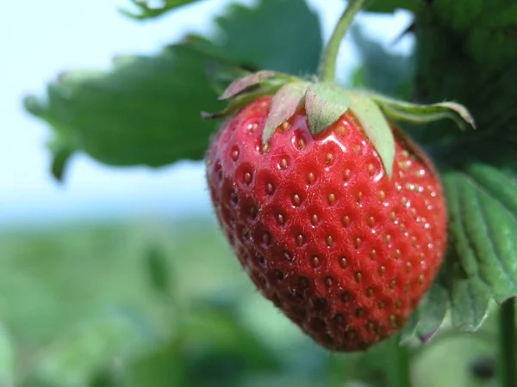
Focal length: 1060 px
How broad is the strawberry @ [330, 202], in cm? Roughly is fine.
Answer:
4 cm
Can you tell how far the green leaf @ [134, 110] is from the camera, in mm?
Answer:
191 mm
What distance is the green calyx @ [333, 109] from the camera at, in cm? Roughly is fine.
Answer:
14 cm
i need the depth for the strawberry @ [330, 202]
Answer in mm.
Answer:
143 mm
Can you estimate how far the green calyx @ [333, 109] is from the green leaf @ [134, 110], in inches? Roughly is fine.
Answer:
2 in
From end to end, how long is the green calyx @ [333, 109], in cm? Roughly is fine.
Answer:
3 cm
